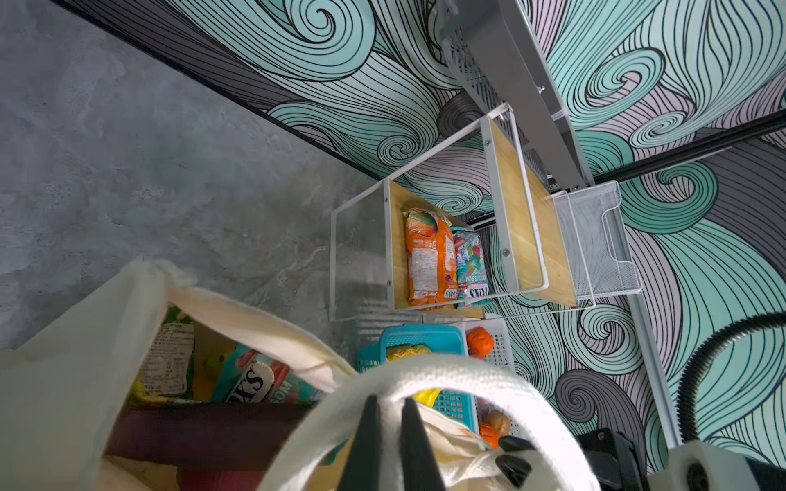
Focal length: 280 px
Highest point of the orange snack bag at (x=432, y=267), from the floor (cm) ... 20
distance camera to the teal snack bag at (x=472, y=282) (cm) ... 53
